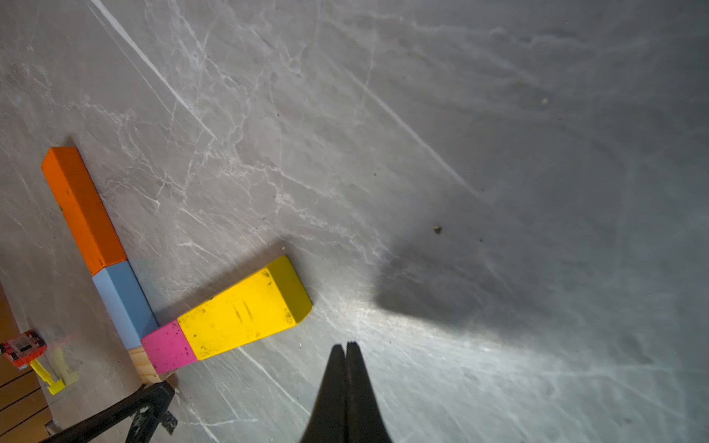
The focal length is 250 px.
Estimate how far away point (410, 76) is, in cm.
8.6
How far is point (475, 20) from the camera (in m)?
0.076
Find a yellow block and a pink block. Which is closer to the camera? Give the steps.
Yellow block: at (264, 305), depth ~ 11.9 cm
Pink block: at (166, 345), depth ~ 16.8 cm
Compare the depths: 11.9 < 16.8
Closer to the camera: yellow block
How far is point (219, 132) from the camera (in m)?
0.128
